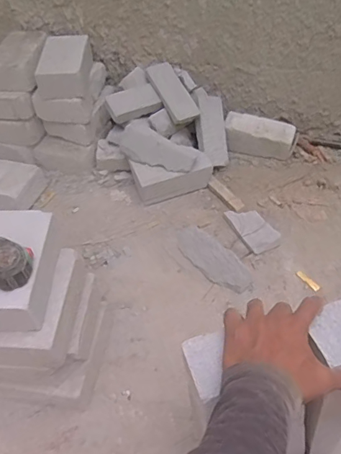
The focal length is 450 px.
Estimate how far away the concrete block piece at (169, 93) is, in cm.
119.8
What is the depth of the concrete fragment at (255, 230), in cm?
109.5
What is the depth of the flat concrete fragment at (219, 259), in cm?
100.5
